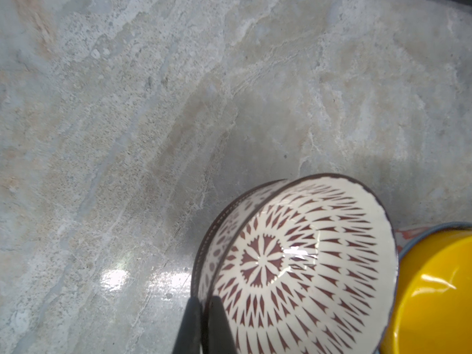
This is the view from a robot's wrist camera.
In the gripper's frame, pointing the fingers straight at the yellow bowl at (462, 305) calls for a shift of 19.1 centimetres to the right and 6.4 centimetres down.
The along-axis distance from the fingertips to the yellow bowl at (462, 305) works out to 4.6 centimetres.
